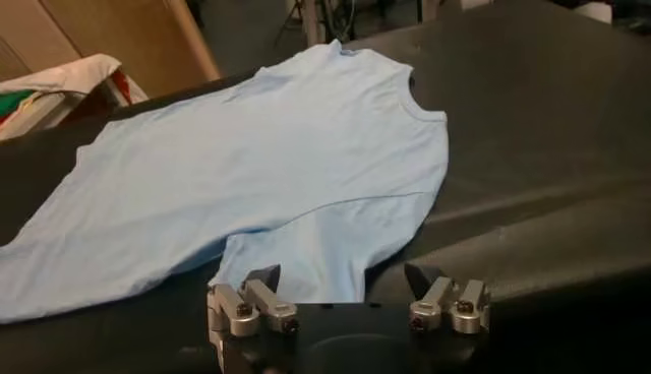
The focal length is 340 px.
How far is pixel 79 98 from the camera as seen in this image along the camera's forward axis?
0.990m

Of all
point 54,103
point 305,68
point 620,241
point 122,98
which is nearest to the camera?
point 620,241

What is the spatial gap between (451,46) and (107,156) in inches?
23.54

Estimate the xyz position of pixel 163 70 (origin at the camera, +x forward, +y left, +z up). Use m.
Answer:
(1.879, 0.930, 0.688)

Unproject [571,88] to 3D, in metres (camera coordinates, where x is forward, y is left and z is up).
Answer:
(0.397, -0.292, 0.124)

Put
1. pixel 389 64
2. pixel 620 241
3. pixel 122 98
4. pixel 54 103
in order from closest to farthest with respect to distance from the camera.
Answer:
1. pixel 620 241
2. pixel 389 64
3. pixel 54 103
4. pixel 122 98

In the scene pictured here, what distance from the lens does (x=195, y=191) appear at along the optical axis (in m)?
0.416

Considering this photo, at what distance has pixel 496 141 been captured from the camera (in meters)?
0.359

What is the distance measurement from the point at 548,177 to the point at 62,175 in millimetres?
677

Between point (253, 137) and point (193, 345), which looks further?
point (253, 137)

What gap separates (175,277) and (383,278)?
199 mm

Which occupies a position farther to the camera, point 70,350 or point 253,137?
point 253,137

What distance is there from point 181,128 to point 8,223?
0.270 m

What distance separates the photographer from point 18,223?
0.464 metres

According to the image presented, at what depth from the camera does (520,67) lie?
1.505 ft

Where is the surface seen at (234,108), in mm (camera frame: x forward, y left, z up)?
(567, 158, 143)

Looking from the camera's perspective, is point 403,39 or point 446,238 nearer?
point 446,238

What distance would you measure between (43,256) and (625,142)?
0.635 m

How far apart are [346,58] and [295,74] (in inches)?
3.86

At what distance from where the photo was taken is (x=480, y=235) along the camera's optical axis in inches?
10.99

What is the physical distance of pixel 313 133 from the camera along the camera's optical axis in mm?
452

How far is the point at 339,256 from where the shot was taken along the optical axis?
0.290 metres

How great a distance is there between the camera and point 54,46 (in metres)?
1.661
